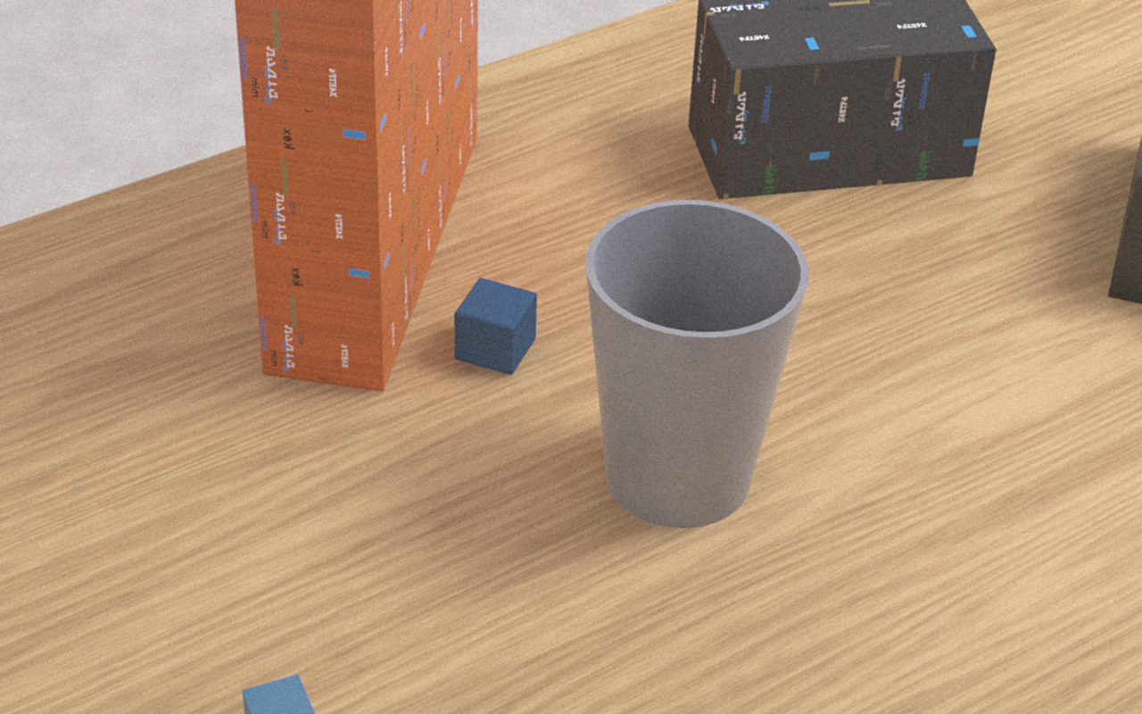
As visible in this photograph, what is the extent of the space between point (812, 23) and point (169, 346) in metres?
0.332

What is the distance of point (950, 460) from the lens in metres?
0.901

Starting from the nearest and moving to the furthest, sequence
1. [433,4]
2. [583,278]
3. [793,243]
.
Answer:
[793,243]
[433,4]
[583,278]

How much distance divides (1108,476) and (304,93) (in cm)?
36.1

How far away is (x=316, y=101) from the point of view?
831 mm

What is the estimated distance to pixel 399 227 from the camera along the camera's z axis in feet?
2.969

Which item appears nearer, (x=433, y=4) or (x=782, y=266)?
(x=782, y=266)

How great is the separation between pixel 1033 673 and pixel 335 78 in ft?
1.126

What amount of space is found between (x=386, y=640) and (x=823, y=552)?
0.176 metres

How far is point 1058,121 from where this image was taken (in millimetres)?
1095

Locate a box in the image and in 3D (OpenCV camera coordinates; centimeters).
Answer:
(837, 93), at (12.3, -12.2, 100.7)

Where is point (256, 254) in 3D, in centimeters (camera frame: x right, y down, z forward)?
(-12.7, -4.1, 88.5)

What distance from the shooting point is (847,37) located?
101.0 centimetres

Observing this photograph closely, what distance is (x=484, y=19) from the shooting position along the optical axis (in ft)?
9.377

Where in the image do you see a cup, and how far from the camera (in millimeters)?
(689, 382), 803 millimeters

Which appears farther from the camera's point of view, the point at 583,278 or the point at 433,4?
the point at 583,278

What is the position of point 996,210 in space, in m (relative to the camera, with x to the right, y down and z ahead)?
(0.202, -0.070, 1.036)

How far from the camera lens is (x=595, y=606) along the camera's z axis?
83.2 cm

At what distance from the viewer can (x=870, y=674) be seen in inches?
31.90
